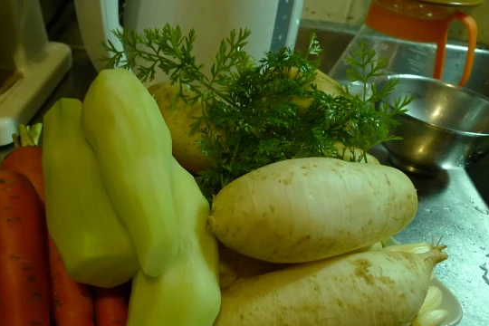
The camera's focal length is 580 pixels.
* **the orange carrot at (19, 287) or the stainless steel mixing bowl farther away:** stainless steel mixing bowl
